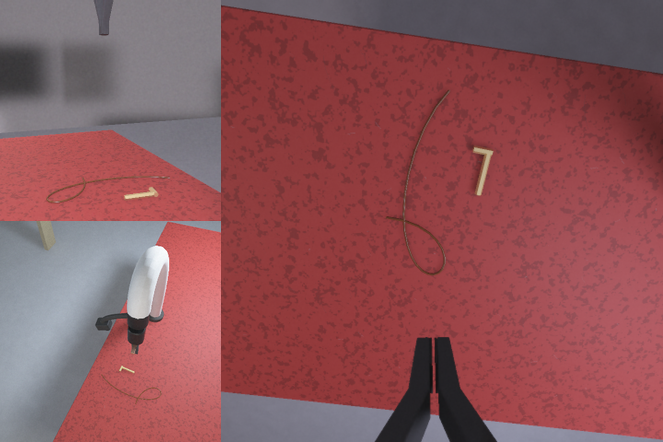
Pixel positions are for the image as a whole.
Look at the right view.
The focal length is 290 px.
What's the depth of the hex key at column 483, row 167 in this frame? -> 398 mm
nearer the camera? the point at column 556, row 404 or the point at column 528, row 34 -> The point at column 556, row 404
Is the point at column 524, row 341 nearer to the camera than the point at column 394, row 154, or the other way round? -> The point at column 394, row 154
What's the straight distance from the point at column 292, row 431 over to the hex key at column 483, row 167? -> 1742 mm
is the point at column 355, row 375 further away than 220 mm from cam
(Y/N) -> Y
i need the depth for the point at column 292, row 431 -> 1437 mm
the point at column 576, row 374 further than 830 mm from cam
(Y/N) -> N
How far do you reckon the point at column 576, row 374 is from the point at column 556, row 404? -> 74 mm
